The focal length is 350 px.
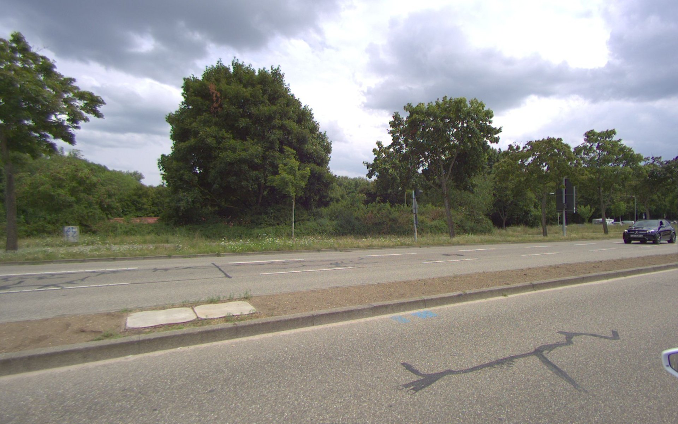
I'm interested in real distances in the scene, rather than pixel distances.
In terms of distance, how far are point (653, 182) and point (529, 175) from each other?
82.7 ft

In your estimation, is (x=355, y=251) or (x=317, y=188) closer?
(x=355, y=251)

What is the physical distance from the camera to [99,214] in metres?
22.6

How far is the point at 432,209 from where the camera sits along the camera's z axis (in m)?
35.0

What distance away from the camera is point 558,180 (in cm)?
3356

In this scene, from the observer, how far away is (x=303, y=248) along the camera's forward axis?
17.8 meters

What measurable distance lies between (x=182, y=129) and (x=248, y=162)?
16.1ft

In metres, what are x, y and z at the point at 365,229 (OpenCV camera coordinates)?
(1.95, 1.17, 28.50)

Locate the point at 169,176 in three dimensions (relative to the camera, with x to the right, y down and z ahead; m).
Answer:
(-11.02, -2.37, 22.23)

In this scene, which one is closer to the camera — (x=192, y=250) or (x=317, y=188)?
(x=192, y=250)

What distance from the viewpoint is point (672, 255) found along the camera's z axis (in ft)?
39.8

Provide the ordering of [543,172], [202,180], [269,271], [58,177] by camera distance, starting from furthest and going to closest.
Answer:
1. [543,172]
2. [202,180]
3. [58,177]
4. [269,271]

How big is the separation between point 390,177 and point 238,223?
10.9 m

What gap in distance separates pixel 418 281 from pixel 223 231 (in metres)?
18.6

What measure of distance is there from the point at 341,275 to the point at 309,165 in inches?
676

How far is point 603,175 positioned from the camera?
39487 mm

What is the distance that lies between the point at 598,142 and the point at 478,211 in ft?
47.8

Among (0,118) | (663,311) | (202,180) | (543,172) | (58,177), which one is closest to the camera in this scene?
(663,311)

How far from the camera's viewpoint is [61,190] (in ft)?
67.2

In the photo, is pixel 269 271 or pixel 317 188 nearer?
pixel 269 271

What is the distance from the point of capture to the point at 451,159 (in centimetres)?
2583

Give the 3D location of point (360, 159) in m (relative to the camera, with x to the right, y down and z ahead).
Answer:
(1.39, -3.90, 25.89)

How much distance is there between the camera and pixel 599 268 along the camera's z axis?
29.0 feet
